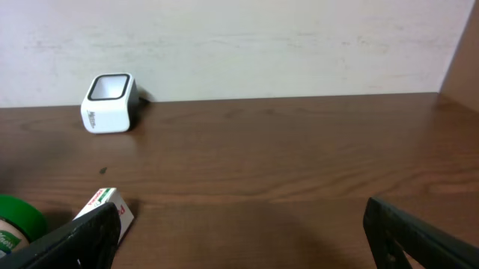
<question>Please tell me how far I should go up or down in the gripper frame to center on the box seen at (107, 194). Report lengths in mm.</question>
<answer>down by 99 mm</answer>
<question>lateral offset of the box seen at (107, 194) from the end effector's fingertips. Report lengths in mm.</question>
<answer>left by 143 mm</answer>
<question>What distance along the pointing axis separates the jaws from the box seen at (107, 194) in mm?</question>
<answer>approximately 140 mm</answer>
